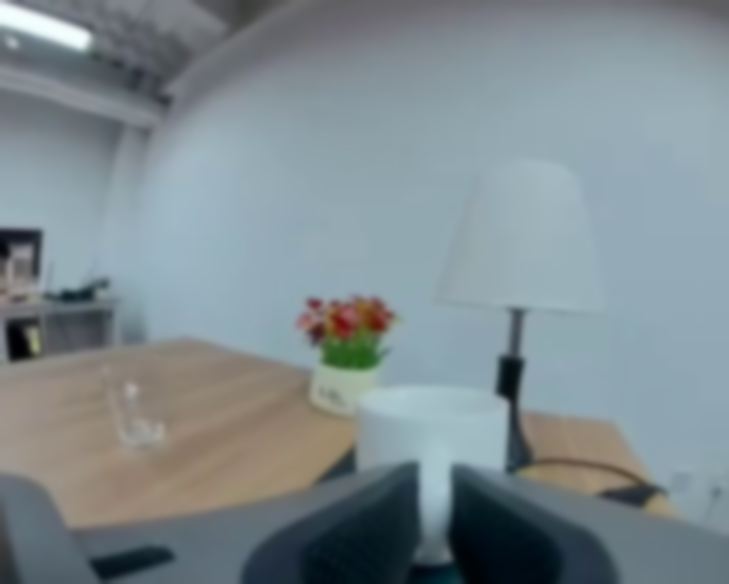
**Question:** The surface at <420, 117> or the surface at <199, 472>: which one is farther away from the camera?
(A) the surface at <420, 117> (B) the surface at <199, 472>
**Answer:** A

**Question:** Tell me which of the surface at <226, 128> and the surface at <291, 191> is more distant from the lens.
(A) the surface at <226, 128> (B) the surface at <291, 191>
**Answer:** A

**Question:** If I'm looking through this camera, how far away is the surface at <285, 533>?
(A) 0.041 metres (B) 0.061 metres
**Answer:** B

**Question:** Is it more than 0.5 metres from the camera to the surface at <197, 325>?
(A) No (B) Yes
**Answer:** B

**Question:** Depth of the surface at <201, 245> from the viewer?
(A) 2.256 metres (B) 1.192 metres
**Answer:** B

